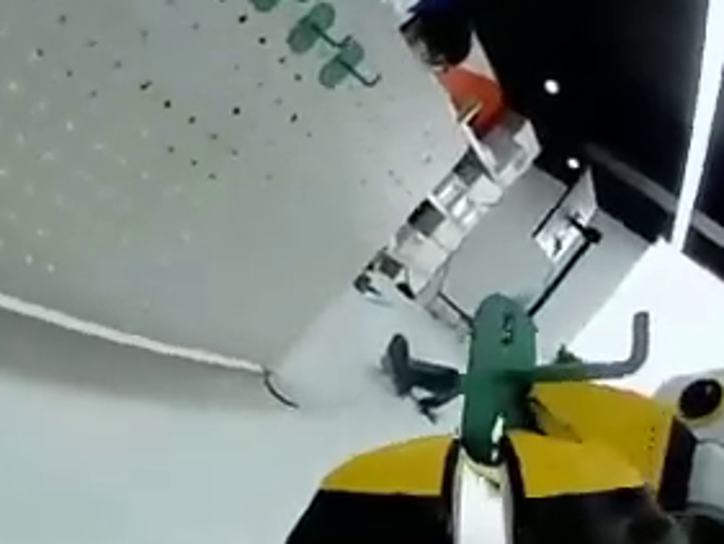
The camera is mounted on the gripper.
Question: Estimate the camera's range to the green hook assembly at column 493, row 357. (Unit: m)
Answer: Approximately 0.134m.

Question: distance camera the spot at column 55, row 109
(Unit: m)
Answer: Approximately 0.301m.

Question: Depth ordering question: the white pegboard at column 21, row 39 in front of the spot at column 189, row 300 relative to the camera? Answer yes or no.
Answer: Yes.

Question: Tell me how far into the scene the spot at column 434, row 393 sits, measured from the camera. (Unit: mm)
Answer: Approximately 1037mm.

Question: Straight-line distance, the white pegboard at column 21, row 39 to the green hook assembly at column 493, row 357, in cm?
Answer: Approximately 30.8cm.

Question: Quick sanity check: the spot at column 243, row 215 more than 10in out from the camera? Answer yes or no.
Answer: Yes.

